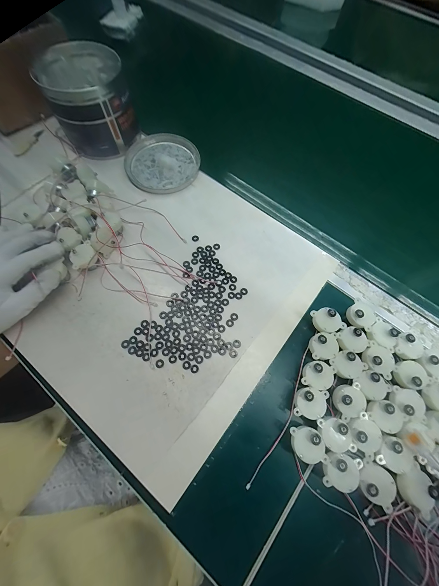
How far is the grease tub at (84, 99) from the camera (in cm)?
37.3
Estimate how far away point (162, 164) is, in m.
0.38
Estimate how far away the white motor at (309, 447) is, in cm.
23.8
